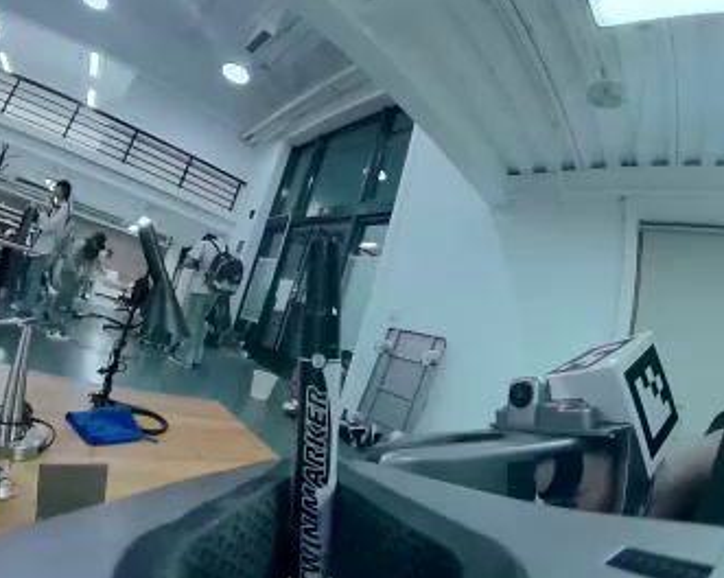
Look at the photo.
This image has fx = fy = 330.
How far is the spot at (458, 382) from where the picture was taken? 2.65 m
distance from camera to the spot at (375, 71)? 1.72 m
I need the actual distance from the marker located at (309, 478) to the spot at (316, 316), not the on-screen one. 0.05 m
